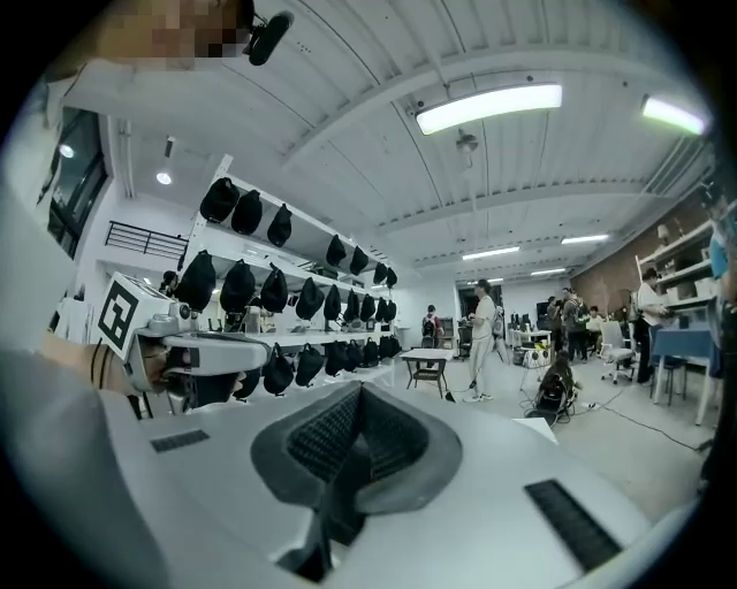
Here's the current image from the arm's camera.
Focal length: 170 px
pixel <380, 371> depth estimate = 5.8 feet
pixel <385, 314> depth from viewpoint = 6.1 feet
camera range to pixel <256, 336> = 2.7 feet
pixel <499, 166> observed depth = 5.0 feet
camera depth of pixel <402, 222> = 9.3 feet
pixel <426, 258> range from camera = 15.0 feet
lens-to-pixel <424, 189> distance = 7.0 feet
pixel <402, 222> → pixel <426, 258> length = 6.6 feet
